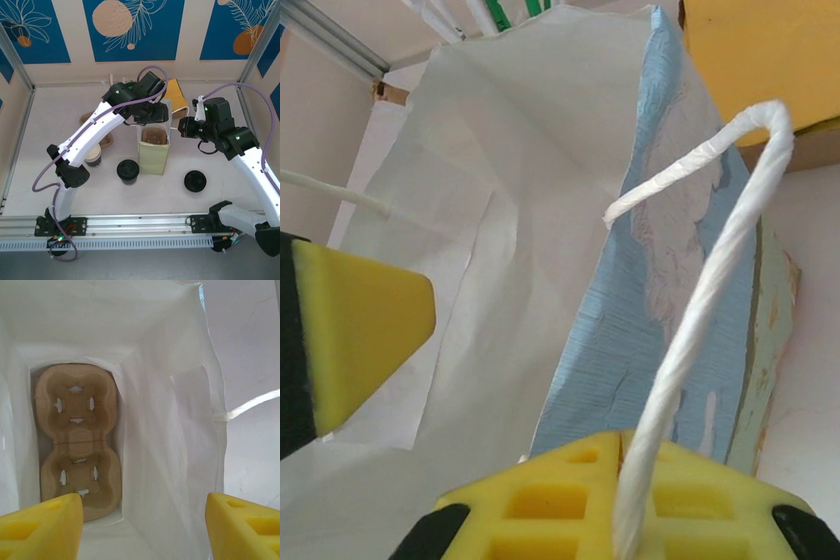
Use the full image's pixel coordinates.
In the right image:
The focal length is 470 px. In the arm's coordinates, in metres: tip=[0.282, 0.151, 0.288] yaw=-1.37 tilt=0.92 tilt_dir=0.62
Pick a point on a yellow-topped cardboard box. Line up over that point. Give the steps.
Yellow-topped cardboard box: pixel (832, 60)
Going straight down, the gripper lands at: (806, 457)
Error right in the image ≈ 0.058 m
Error up in the image ≈ 0.272 m
Image right, in the arm's axes = (cos(yaw), sin(yaw)) = (cos(-1.37), sin(-1.37)) = (0.199, -0.980)
Image up, in the arm's axes = (-sin(yaw), cos(yaw)) = (0.980, 0.199)
Move = error right × image right + error up × image up = 0.058 × (0.199, -0.980) + 0.272 × (0.980, 0.199) = (0.278, -0.003) m
Target = tip + move = (0.282, 0.151) + (0.278, -0.003) = (0.560, 0.148) m
Length of the move = √(0.278² + (-0.003)²) = 0.278 m
Lined up to begin with (within 0.02 m)? 0.278 ≥ 0.02, so no
